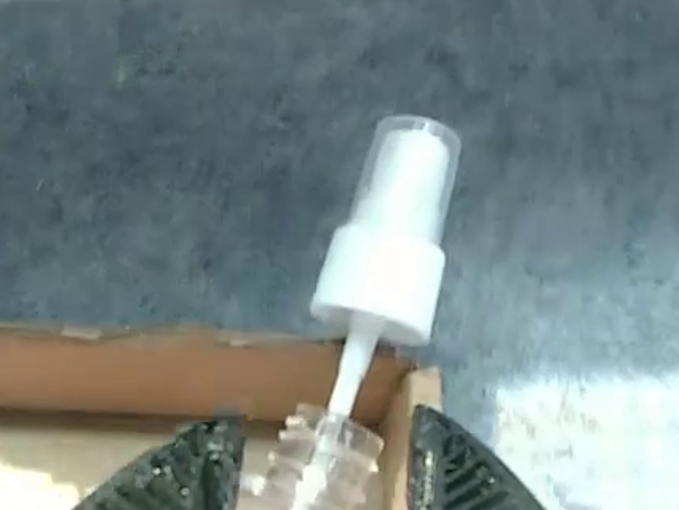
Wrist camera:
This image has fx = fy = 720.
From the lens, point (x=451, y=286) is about 18.8 cm away.
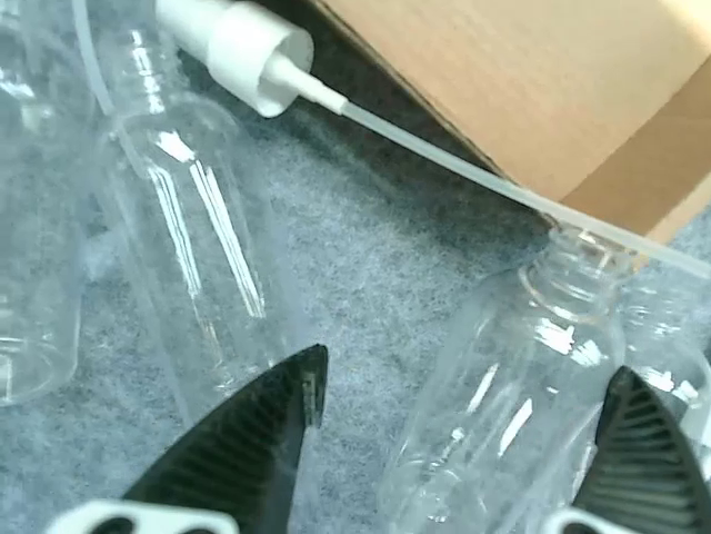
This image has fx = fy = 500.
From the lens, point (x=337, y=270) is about 16.2 cm away.
